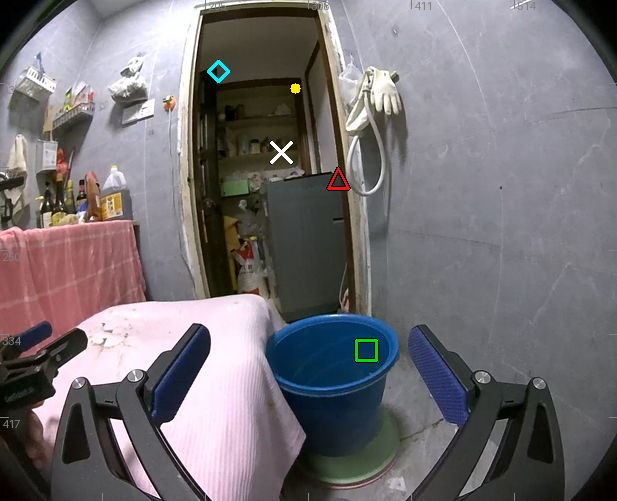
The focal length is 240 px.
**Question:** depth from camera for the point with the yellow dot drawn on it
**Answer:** 6.4 ft

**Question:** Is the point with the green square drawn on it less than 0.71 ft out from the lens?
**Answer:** no

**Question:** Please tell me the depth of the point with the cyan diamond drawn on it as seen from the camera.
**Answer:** 5.2 ft

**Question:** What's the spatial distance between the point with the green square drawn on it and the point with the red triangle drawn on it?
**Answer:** 3.6 ft

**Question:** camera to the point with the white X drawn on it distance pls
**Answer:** 6.9 ft

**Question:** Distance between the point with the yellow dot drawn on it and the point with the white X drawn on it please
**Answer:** 2.4 ft

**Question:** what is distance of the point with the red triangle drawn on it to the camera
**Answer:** 4.5 ft

